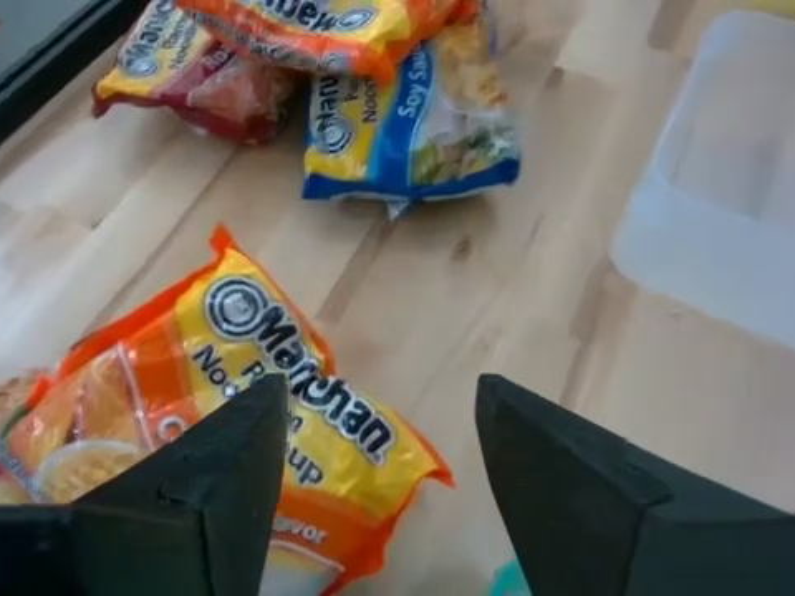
Query: If the image gets a direction arrow showing which way the gripper must move to reach the orange-yellow Maruchan packet at pixel x=154, y=371, does it point left or right?
Result: left
Query: To protect a centred gripper from the orange-yellow Maruchan packet at pixel x=154, y=371, on which side should a bumper pad go, right or left?
Result: left
